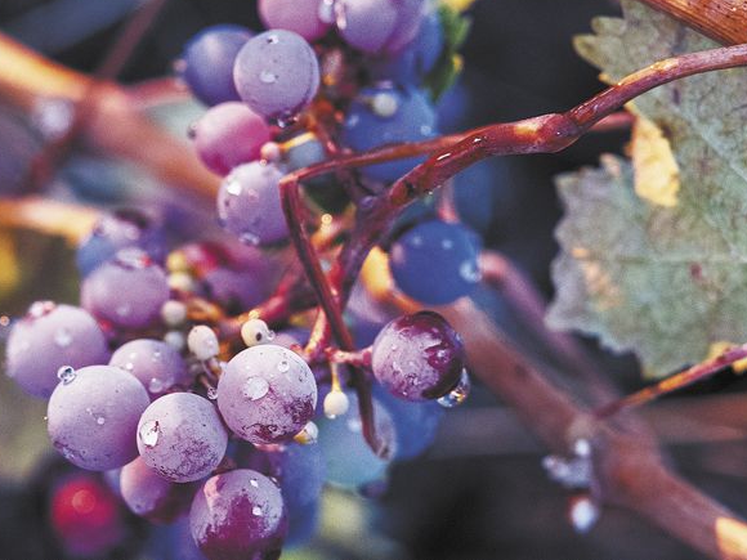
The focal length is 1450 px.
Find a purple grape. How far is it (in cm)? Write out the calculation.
Pixel: (52, 345)
Endpoints: (7, 371), (95, 321)
Span in pixels = √((95 − 7)² + (371 − 321)²) = 101 px
Actual span ≈ 1.3 cm
Depth = focal length × actual span ÷ span in pixels = 1450 × 1.3 ÷ 101 = 18.7 cm
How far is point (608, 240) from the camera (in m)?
0.204
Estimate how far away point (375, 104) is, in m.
0.185
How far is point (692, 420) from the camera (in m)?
0.295
